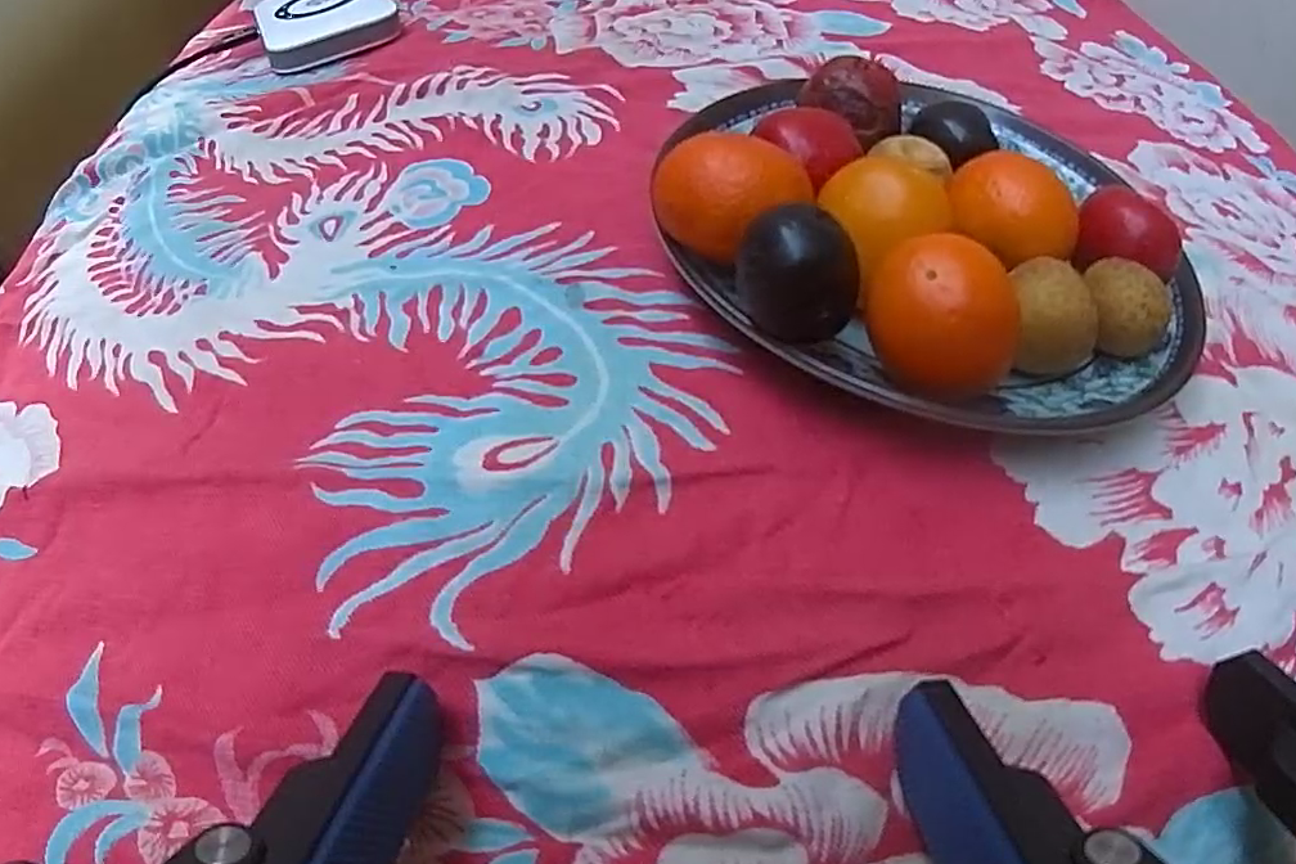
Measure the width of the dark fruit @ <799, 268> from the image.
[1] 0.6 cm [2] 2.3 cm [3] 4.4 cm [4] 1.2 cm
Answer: [2] 2.3 cm
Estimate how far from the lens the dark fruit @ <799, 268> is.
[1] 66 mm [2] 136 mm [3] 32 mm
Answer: [2] 136 mm
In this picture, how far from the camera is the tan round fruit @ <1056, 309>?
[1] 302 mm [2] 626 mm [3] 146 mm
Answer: [3] 146 mm
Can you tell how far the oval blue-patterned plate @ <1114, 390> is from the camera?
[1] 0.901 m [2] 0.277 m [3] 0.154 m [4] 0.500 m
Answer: [3] 0.154 m
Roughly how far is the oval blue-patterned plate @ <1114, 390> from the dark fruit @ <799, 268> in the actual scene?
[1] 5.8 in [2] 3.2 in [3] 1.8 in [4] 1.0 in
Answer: [2] 3.2 in
